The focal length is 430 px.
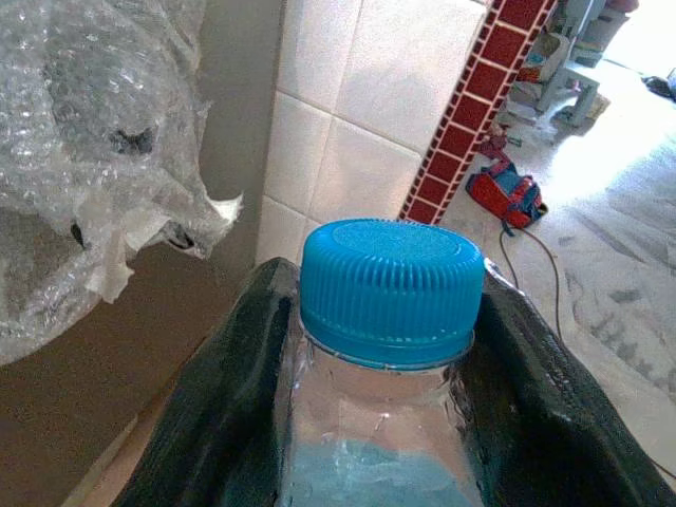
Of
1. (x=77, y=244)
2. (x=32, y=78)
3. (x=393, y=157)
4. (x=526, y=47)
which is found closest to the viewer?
(x=32, y=78)

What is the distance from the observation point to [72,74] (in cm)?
25.1

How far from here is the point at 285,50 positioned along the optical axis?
684 millimetres

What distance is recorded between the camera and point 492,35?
1.845 ft

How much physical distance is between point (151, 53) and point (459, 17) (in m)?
0.437

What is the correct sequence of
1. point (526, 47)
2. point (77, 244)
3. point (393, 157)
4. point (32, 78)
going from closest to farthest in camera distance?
point (32, 78), point (77, 244), point (526, 47), point (393, 157)

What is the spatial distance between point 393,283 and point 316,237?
1.7cm

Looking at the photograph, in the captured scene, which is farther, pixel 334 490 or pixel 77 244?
pixel 77 244

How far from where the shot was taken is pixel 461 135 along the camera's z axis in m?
0.648

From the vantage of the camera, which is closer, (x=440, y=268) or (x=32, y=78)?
(x=440, y=268)

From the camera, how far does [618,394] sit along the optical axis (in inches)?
40.39

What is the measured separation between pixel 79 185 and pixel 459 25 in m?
0.523

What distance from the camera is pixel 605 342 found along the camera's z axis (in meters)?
1.142

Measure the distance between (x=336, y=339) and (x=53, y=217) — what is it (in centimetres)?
28.5

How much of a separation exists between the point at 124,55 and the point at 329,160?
511 mm

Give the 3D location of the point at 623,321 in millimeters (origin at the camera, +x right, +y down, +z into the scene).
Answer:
(841, 209, 1220)

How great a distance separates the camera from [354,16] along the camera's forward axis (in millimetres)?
625

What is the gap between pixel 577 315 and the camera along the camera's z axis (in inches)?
47.01

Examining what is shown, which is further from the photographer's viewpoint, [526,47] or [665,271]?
[665,271]

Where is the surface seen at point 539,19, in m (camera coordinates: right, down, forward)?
(0.261, -0.293, 0.534)

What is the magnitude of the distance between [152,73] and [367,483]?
1.063 ft

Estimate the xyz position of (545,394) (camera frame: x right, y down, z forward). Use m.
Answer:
(0.029, 0.020, 0.058)

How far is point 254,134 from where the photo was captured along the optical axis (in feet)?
2.253
